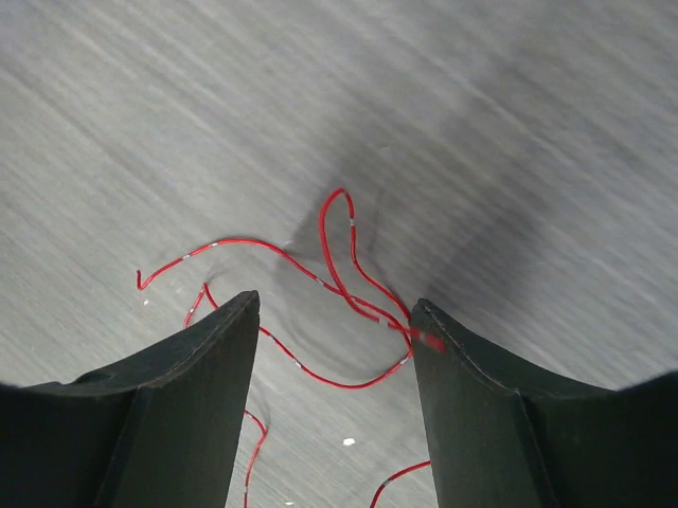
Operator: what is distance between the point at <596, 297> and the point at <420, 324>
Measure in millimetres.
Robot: 57
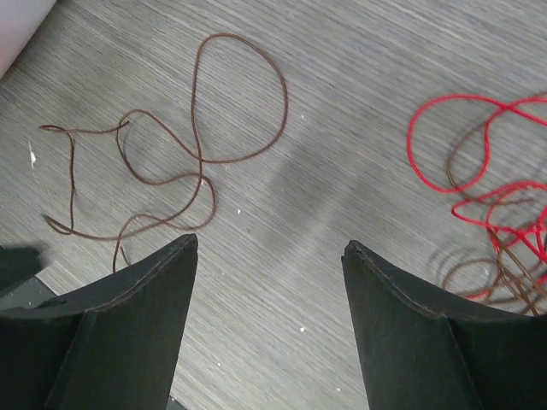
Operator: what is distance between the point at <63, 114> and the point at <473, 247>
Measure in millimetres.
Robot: 315
